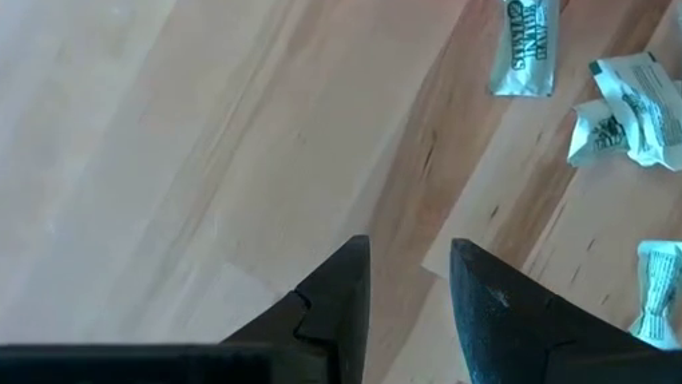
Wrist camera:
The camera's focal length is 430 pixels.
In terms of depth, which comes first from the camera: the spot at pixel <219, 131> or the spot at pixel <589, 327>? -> the spot at pixel <589, 327>
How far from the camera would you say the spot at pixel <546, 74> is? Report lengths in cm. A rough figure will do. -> 21cm
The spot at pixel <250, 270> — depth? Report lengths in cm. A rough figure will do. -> 23cm
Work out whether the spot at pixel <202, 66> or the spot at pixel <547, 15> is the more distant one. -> the spot at pixel <202, 66>
